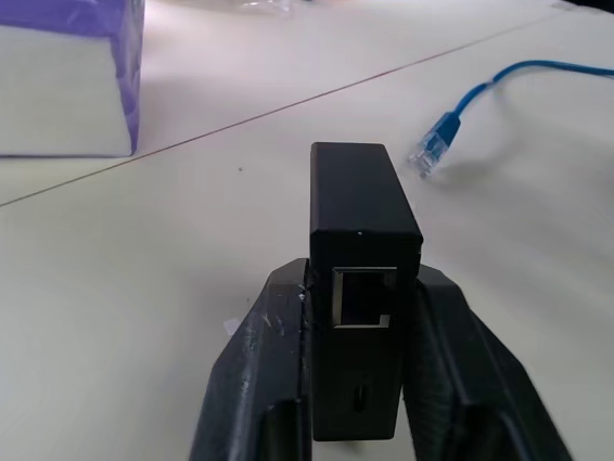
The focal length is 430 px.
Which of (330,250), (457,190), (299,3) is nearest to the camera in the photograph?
(330,250)

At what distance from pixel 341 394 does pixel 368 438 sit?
13 mm

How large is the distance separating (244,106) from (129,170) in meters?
0.085

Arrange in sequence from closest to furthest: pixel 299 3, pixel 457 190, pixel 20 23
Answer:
pixel 20 23, pixel 457 190, pixel 299 3

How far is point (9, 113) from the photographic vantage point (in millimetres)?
169

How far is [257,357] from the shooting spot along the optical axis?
0.211ft

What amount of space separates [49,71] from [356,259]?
0.492 feet

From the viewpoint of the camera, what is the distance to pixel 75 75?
163 millimetres

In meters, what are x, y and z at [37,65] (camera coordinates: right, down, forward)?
(-0.100, -0.061, 0.158)

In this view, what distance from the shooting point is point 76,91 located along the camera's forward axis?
6.62 inches

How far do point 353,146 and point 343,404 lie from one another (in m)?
0.061

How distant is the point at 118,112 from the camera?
7.00 inches

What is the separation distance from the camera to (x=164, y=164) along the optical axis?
0.626 ft

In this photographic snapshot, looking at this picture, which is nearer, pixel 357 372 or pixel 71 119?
pixel 357 372

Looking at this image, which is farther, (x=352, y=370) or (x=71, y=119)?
(x=71, y=119)

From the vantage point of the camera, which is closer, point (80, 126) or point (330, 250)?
point (330, 250)

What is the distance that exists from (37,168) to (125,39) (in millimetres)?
66

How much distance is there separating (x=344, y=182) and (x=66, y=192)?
0.128 metres

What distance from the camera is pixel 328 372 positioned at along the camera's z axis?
85 millimetres

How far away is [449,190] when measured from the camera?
0.657ft

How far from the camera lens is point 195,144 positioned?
0.206 meters

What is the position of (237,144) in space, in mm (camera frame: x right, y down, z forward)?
(-34, -42, 210)

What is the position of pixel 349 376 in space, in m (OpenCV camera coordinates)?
(0.009, 0.029, 0.085)
